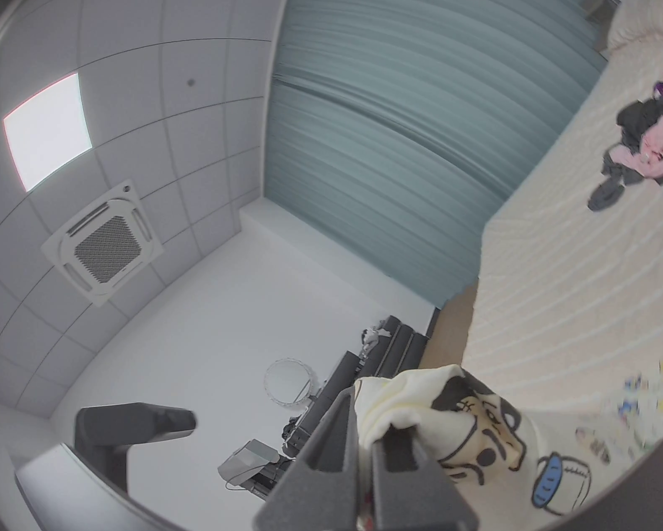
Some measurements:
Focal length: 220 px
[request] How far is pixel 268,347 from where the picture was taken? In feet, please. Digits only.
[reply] 7.4
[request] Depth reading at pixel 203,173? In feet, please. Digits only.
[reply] 6.8
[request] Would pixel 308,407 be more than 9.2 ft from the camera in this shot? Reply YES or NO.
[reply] NO
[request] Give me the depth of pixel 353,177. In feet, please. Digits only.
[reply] 7.1
